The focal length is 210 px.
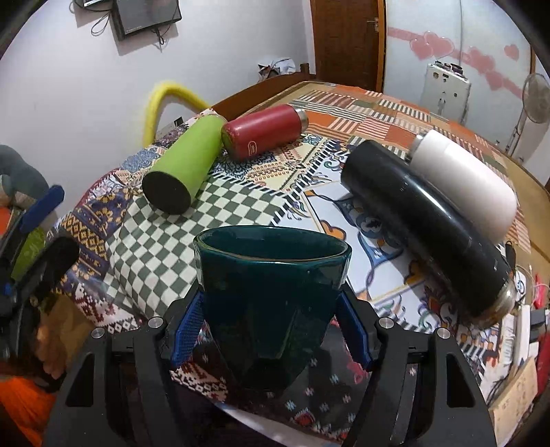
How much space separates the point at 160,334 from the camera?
0.218 ft

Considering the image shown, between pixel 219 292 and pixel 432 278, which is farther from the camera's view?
pixel 432 278

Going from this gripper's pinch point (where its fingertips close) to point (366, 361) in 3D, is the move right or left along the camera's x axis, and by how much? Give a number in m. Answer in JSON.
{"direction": "right", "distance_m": 0.033}

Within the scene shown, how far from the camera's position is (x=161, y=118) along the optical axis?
3.505 feet

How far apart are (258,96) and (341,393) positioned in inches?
41.58

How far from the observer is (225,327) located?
0.087 metres

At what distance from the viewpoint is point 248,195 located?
0.807 feet

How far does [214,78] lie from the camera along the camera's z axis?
124.1 centimetres

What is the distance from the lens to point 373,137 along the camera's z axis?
630mm

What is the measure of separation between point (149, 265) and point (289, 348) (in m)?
0.175

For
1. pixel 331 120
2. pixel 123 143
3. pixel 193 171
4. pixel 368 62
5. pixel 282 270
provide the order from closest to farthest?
1. pixel 282 270
2. pixel 193 171
3. pixel 331 120
4. pixel 123 143
5. pixel 368 62

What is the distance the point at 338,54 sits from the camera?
5.985 ft

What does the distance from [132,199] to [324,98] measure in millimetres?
1001

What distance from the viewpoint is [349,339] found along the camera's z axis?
77 mm

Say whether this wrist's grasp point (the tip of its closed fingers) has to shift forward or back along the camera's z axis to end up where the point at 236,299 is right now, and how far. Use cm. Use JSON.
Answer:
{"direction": "back", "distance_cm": 5.0}

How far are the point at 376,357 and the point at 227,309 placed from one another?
0.061m

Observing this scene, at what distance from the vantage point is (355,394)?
0.106 m

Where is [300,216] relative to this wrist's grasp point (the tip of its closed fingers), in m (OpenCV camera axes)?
(0.032, -0.049, 0.087)

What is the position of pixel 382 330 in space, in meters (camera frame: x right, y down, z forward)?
(0.043, 0.039, 0.066)

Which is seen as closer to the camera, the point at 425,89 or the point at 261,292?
the point at 261,292

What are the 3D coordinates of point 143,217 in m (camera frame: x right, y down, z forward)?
(-0.161, -0.014, 0.241)

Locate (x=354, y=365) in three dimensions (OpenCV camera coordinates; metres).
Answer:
(0.062, 0.099, 0.121)

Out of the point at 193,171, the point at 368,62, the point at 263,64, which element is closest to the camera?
the point at 193,171

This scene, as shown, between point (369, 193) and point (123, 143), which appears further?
point (123, 143)

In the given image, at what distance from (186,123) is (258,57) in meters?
1.447

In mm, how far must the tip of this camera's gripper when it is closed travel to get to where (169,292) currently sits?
107

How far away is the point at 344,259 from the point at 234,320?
0.172ft
